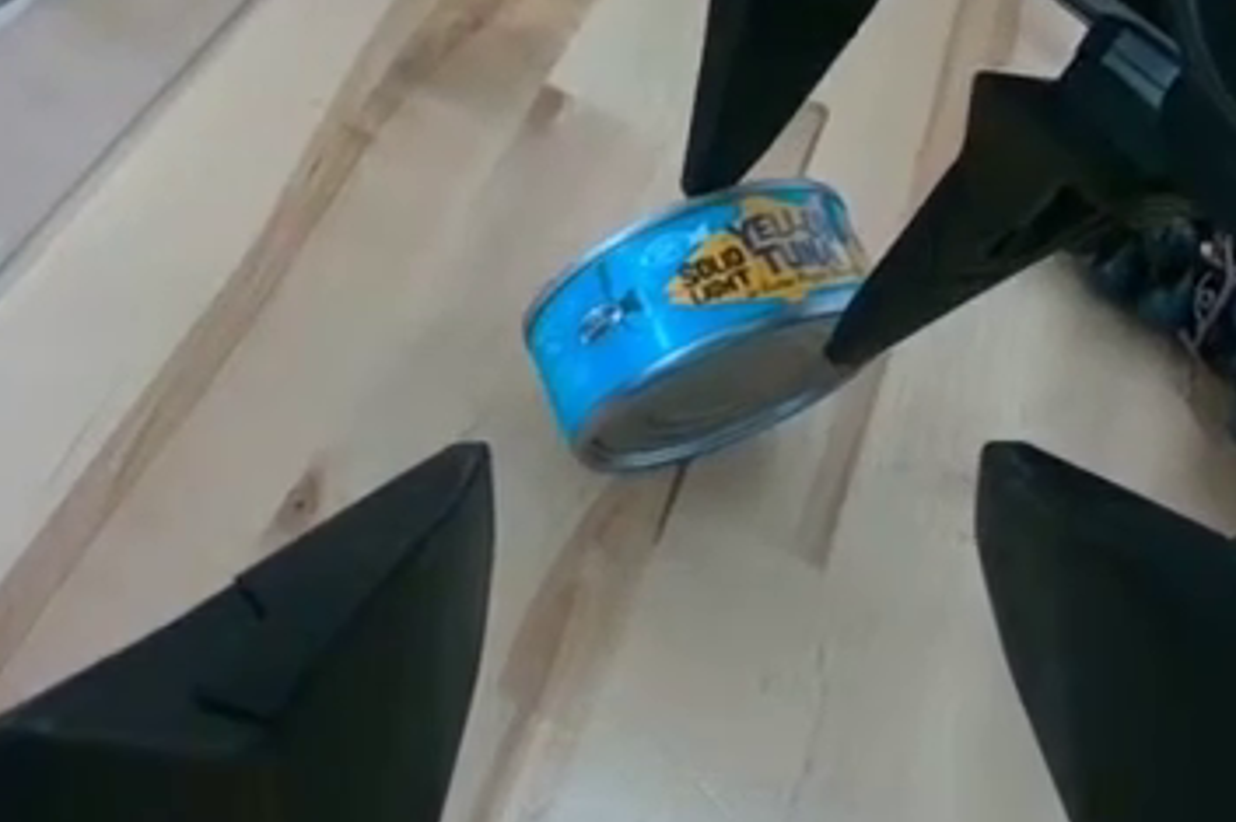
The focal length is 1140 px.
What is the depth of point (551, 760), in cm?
25.8
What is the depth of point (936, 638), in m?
0.296
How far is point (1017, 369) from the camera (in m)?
0.348
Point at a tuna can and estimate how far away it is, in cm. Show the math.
Position in the image: (691, 320)
Edge pixels: (545, 388), (864, 260)
Size in pixels = √((864 − 545)² + (388 − 260)²) = 344 px
Actual size ≈ 7.6 cm
Distance = focal length × actual size / size in pixels = 1140 × 7.6 / 344 = 25.2 cm
